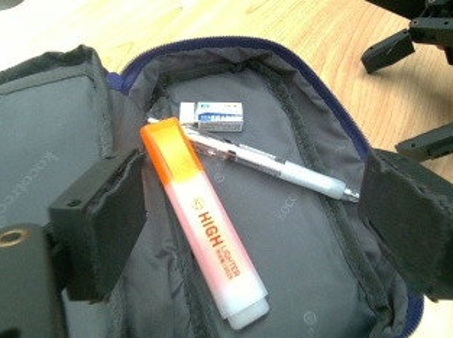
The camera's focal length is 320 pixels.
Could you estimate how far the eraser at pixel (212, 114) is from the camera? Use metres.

around 0.213 metres

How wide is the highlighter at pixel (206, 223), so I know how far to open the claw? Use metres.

around 0.024 metres

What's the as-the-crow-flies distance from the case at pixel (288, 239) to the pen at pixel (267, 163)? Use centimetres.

around 4.7 centimetres

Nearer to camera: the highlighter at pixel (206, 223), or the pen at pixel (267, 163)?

the highlighter

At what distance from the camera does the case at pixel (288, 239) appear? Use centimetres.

around 18.4 centimetres

